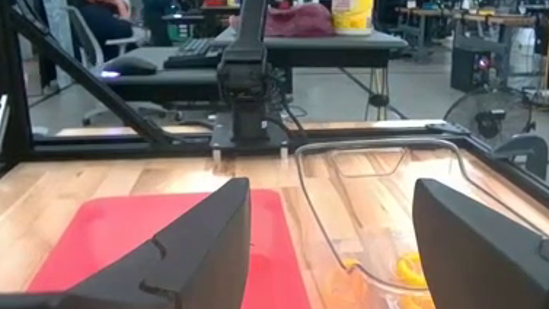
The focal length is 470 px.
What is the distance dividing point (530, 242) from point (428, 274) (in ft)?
0.091

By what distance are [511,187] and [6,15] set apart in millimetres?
744

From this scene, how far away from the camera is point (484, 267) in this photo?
75 millimetres

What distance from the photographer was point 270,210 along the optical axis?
1.546 ft

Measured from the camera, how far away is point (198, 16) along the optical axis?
3.329 meters

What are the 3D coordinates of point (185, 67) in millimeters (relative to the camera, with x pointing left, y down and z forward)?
(215, -211, 1142)

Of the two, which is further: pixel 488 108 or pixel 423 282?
pixel 488 108

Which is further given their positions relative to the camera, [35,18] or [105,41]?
[105,41]

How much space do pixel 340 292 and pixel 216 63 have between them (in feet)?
2.745

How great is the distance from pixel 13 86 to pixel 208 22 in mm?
2763

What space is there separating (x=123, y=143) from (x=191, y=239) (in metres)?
0.730

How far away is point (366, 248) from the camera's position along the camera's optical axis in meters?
0.493

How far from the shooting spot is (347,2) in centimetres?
112.9

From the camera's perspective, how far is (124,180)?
67.2 centimetres

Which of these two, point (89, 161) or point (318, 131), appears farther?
point (318, 131)

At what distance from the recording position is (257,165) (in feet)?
2.342

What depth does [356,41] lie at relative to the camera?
1065 millimetres

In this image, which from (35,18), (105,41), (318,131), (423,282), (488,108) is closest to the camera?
(423,282)

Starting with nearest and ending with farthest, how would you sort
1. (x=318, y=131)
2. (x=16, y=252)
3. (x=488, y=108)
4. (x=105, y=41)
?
1. (x=16, y=252)
2. (x=318, y=131)
3. (x=488, y=108)
4. (x=105, y=41)

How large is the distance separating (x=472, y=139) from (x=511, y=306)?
0.776 metres

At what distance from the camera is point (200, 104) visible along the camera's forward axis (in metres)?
1.091

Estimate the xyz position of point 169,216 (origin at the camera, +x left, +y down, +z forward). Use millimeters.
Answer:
(101, 59, 468)

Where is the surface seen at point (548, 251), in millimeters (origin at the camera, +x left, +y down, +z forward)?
(-41, 14, 70)
